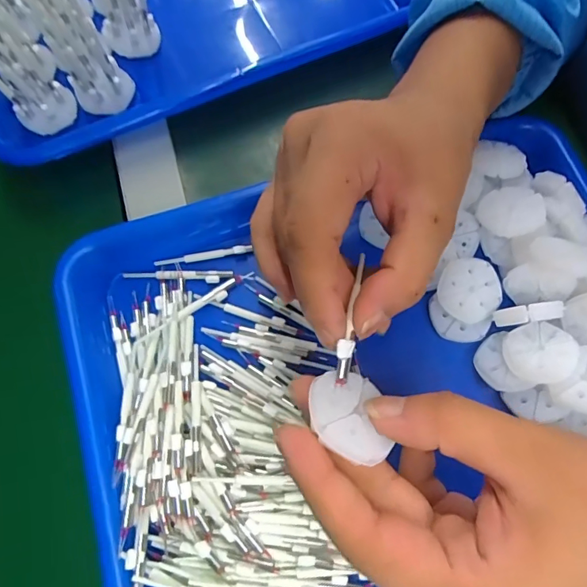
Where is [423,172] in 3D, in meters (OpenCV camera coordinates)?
(0.058, -0.053, 0.194)

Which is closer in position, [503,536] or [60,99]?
[503,536]

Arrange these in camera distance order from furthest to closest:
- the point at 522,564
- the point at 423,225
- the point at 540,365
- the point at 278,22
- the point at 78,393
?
the point at 278,22 > the point at 78,393 > the point at 540,365 > the point at 423,225 > the point at 522,564

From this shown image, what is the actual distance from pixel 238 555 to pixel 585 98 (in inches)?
14.63

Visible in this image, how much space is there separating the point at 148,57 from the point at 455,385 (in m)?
0.326

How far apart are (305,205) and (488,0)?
0.177 metres

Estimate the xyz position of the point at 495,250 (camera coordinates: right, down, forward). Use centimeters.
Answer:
(12.6, -2.6, 26.9)

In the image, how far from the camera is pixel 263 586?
8.38 inches

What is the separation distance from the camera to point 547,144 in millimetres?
291

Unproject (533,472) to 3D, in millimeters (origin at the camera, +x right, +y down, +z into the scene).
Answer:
(82, 61, 144)

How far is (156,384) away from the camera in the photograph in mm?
258

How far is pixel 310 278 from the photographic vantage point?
0.172 m

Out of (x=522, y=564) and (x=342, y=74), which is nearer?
(x=522, y=564)

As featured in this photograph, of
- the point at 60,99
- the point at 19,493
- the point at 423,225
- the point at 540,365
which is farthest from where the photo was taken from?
the point at 19,493

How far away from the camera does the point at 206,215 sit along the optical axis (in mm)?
290

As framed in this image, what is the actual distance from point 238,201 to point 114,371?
0.124 metres

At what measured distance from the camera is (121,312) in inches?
11.29

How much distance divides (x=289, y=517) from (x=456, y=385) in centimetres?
12.1

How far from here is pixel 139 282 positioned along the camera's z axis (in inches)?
11.66

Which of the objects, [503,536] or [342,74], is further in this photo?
[342,74]

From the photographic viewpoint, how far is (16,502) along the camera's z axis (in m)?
0.721

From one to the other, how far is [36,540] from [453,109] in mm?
817

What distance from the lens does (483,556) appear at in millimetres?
135
